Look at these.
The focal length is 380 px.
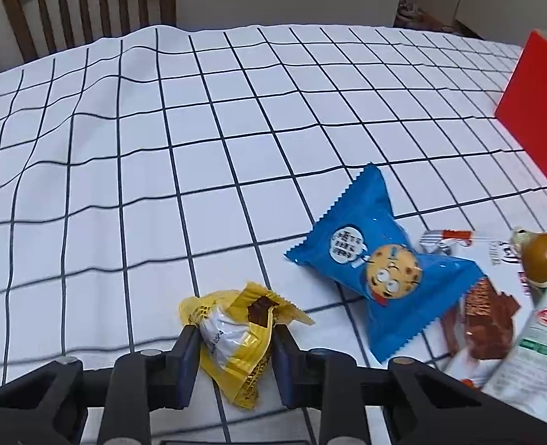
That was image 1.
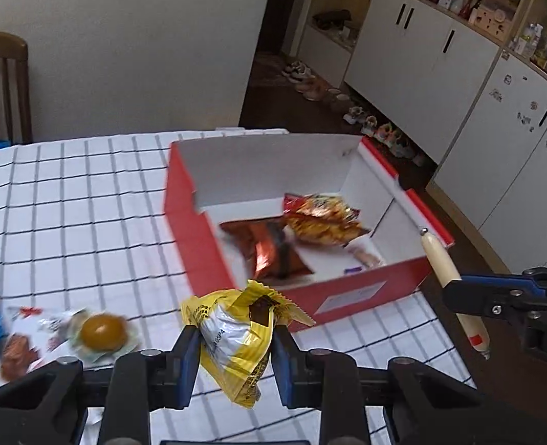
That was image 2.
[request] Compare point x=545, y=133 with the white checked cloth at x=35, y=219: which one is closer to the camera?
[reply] The white checked cloth at x=35, y=219
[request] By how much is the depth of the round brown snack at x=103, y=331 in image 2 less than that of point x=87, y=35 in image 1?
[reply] 525 mm
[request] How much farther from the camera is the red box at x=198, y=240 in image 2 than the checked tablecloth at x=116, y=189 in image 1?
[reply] 123 mm
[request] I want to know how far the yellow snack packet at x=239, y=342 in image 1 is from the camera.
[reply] About 130 mm
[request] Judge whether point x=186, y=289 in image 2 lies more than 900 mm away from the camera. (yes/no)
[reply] No
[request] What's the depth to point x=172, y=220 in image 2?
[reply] About 440 mm
